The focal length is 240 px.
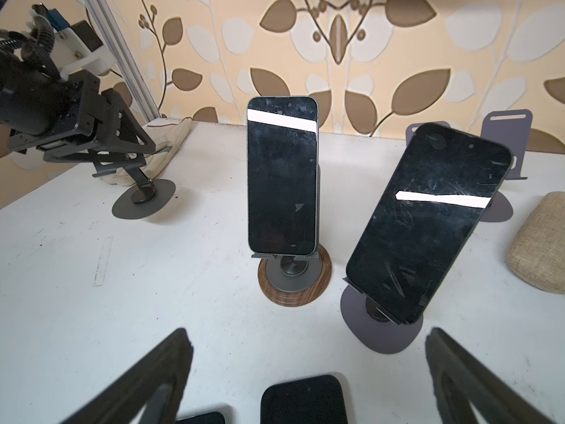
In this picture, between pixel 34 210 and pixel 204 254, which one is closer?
pixel 204 254

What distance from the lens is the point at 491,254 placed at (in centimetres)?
27.5

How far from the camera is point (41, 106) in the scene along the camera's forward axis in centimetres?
25.4

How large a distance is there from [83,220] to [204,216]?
0.729ft

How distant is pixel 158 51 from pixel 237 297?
0.651m

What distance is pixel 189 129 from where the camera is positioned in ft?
2.116

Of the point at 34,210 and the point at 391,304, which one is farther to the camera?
the point at 34,210

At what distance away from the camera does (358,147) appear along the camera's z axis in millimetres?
482

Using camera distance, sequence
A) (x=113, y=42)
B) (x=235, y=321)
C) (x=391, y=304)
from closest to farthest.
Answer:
(x=391, y=304), (x=235, y=321), (x=113, y=42)

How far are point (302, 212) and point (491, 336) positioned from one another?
0.719ft

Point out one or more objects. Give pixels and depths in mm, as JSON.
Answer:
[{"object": "upright phone", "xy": [281, 184], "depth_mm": 235}, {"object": "wood-based stand", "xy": [293, 293], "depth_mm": 277}, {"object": "tilted phone", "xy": [427, 223], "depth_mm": 177}, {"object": "purple stand", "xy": [379, 334], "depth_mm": 237}]

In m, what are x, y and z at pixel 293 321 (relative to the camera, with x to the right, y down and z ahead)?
(0.013, 0.113, 0.264)

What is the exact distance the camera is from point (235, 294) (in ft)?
0.984

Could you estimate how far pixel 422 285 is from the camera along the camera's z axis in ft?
0.582

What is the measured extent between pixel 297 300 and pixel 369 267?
103 millimetres

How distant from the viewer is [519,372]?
194 mm

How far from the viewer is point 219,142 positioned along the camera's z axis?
587 millimetres

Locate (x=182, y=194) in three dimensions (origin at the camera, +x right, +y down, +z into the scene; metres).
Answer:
(-0.185, -0.030, 0.467)
